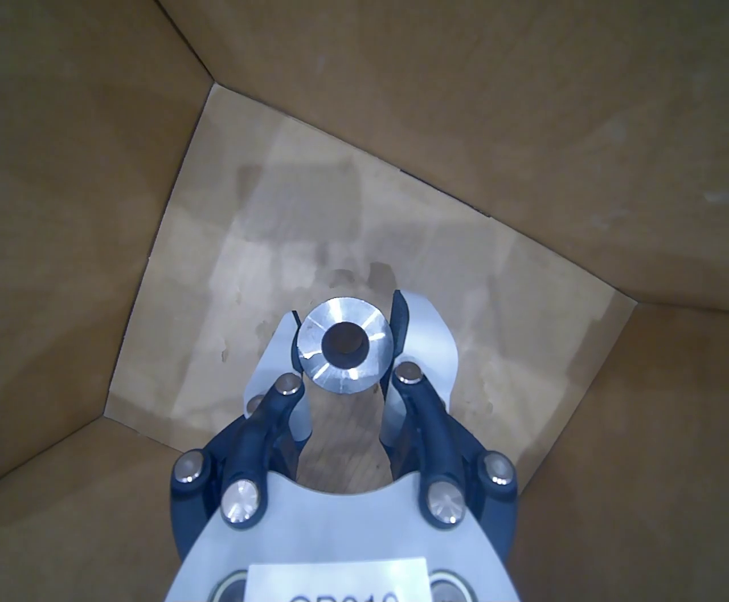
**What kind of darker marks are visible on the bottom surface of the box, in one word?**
Stains

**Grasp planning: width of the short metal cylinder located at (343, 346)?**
The short metal cylinder located at (343, 346) is approximately 3.6 cm in width.

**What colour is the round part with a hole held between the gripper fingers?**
The round part is silver.

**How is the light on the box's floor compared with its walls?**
Brighter on the floor

